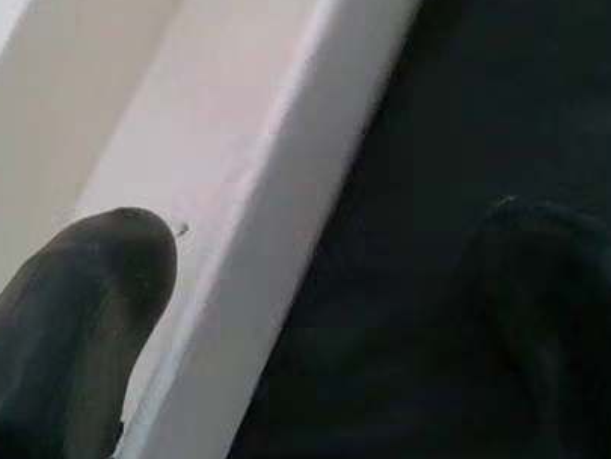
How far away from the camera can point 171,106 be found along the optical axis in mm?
148

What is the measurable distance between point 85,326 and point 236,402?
0.049 m

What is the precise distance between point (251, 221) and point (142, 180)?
0.199 feet

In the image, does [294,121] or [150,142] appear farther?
[150,142]

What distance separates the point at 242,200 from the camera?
0.088 m

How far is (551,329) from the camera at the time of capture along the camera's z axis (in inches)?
3.15

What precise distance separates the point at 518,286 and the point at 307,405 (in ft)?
0.142

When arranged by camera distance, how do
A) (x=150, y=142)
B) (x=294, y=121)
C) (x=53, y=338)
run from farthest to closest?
(x=150, y=142)
(x=294, y=121)
(x=53, y=338)

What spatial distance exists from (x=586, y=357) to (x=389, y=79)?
64 mm

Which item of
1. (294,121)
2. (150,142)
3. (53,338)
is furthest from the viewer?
(150,142)

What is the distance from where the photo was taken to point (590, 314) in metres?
0.072

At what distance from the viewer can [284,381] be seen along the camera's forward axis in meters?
0.114

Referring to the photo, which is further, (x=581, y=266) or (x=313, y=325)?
(x=313, y=325)

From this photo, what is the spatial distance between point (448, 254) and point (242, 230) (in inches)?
1.54

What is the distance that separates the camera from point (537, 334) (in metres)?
0.083

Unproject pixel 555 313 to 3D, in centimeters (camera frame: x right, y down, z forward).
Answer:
(3.1, 1.0, 7.9)

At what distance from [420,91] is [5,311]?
0.084m

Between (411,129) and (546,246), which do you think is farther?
(411,129)

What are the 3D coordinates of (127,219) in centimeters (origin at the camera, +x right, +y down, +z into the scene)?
(-2.5, -0.1, 8.5)

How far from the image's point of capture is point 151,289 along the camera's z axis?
81mm

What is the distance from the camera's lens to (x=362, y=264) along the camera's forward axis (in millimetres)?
111

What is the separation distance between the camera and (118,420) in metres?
0.072

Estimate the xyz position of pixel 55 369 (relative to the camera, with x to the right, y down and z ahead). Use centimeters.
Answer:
(-2.5, 1.4, 6.0)
